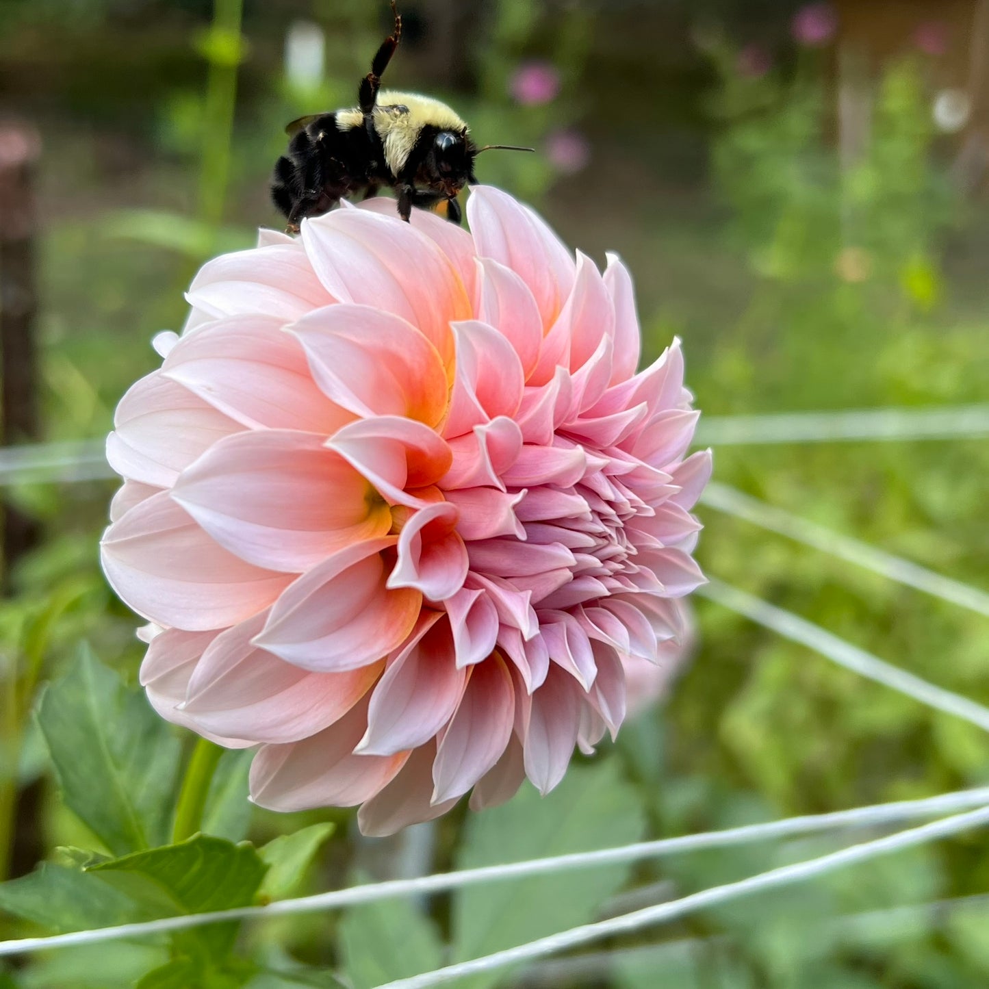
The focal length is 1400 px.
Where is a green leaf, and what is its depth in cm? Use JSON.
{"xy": [109, 755], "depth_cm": 19.9}
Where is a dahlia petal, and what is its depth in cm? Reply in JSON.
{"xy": [281, 499], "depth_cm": 16.1}
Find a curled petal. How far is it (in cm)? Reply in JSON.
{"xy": [342, 613], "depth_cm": 16.1}
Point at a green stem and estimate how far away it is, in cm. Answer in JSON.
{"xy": [195, 789], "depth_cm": 18.6}
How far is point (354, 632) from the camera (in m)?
0.16
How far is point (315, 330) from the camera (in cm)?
16.0
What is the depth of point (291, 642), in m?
0.15
